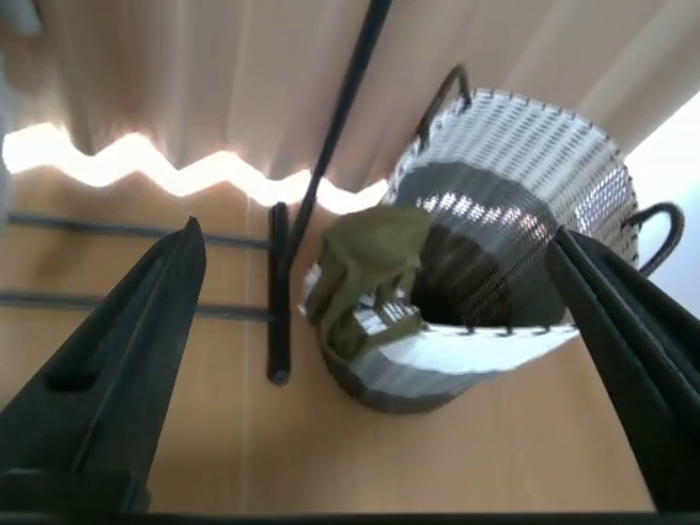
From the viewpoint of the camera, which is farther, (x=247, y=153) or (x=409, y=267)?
(x=247, y=153)

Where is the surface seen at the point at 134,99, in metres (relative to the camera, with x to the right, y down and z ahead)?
(-0.372, -0.282, 0.811)

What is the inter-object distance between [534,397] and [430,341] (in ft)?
1.986

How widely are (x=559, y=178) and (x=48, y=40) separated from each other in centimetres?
81.7

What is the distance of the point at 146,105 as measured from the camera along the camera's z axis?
2.696ft

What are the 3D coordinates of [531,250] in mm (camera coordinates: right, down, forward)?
(316, -21, 821)

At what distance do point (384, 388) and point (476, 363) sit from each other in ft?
0.630

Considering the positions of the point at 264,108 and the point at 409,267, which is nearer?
the point at 409,267

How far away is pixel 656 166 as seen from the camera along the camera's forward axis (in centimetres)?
95.3

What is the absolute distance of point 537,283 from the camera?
0.796m

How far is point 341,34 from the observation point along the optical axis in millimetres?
724

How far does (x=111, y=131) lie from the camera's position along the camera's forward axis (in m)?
0.871

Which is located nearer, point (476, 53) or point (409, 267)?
point (409, 267)

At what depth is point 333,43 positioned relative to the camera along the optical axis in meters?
0.738

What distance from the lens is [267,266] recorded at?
92.4 centimetres

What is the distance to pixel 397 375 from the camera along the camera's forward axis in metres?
0.637

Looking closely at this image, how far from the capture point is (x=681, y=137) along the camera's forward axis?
0.909 m

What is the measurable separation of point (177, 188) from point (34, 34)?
34.0cm

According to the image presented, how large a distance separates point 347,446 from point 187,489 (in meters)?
0.267

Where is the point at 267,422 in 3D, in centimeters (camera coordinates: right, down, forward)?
(-13.7, 26.9, 79.4)

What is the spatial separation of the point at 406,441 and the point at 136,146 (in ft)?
2.467
